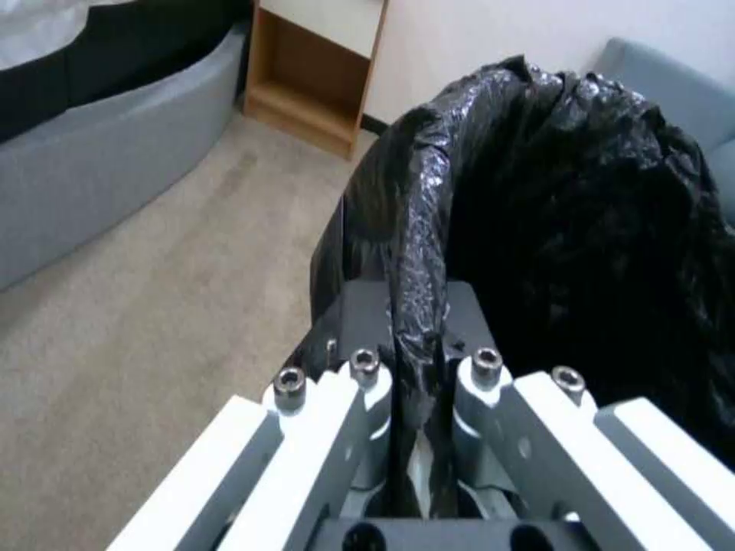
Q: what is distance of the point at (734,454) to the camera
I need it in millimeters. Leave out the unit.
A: 179
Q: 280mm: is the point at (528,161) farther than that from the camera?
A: No
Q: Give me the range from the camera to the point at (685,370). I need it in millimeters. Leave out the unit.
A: 197
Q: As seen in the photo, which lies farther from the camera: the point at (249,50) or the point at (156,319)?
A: point at (249,50)
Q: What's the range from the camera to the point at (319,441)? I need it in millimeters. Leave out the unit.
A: 67
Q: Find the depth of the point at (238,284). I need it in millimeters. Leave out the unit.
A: 785
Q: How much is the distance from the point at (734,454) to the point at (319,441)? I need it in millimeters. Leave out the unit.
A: 221
